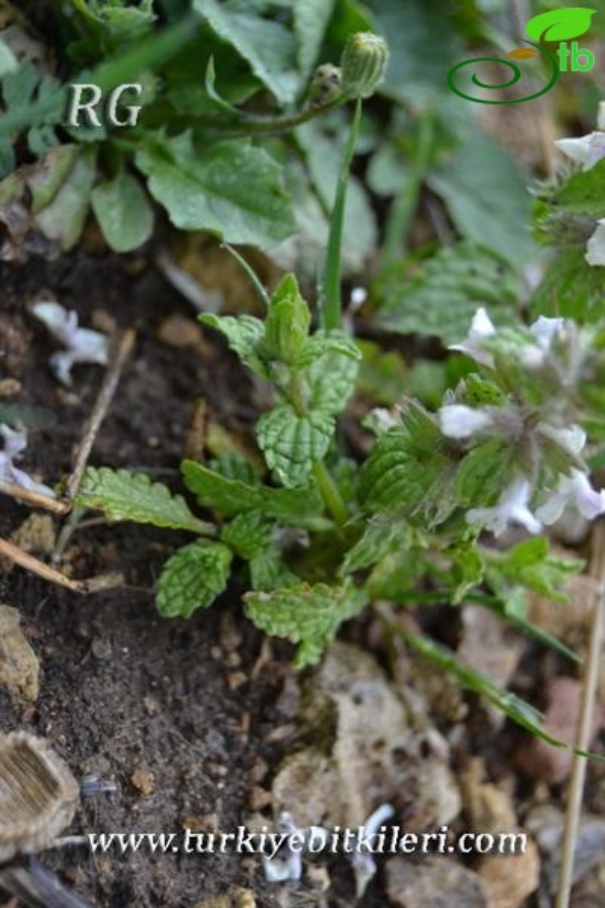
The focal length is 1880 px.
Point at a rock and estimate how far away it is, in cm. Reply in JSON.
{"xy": [365, 751], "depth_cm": 30.8}
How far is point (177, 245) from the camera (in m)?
0.342
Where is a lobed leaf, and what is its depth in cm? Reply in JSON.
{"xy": [136, 500], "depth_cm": 29.2}
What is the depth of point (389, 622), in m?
0.322
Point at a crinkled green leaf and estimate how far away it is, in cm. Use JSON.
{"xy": [218, 188], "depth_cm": 32.2}
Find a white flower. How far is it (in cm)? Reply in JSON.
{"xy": [363, 857], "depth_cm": 29.6}
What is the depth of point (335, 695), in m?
0.309
